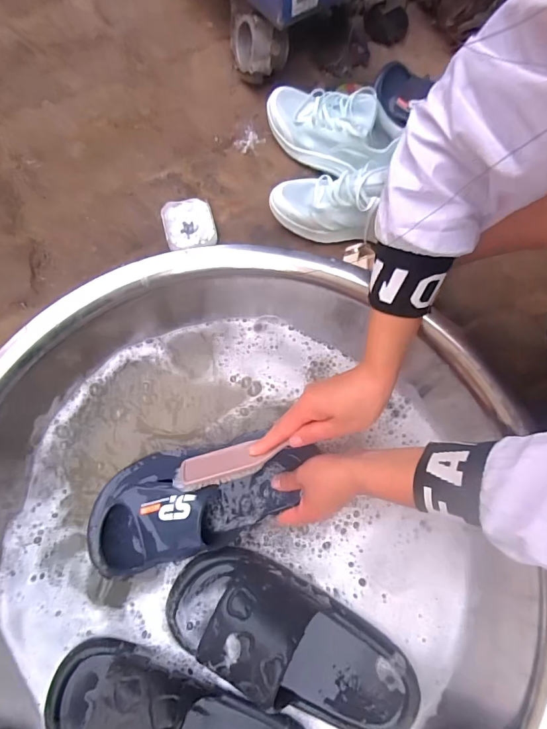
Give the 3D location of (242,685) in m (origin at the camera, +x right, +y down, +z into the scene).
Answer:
(-0.028, 0.295, 0.381)

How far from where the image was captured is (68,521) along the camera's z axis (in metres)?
0.477

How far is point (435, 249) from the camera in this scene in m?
0.346

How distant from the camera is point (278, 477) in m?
0.501

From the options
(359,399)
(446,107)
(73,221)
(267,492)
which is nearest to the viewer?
(446,107)

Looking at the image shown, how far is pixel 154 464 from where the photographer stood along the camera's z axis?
0.486m

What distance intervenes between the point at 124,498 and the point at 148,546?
0.202 ft

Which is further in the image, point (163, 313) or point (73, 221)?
point (73, 221)

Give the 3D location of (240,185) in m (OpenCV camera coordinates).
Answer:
(-0.054, -0.293, 0.678)

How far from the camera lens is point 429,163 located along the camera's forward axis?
1.040 feet

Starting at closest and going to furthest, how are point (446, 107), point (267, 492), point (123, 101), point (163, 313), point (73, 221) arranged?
point (446, 107) < point (267, 492) < point (163, 313) < point (73, 221) < point (123, 101)

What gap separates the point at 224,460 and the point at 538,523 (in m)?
0.294

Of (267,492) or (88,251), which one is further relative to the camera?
(88,251)

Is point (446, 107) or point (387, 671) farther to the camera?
point (387, 671)

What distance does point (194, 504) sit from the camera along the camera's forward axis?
0.451 metres

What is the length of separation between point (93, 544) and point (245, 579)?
0.168 m

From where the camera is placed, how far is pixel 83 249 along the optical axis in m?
0.640

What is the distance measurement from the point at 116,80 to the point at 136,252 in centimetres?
35.3

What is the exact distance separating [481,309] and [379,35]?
553 mm

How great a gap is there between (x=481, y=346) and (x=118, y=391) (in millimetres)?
506

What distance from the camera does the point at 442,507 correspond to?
0.360 m

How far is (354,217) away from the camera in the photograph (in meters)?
0.598

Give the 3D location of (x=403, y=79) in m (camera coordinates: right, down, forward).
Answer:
(0.214, -0.468, 0.682)
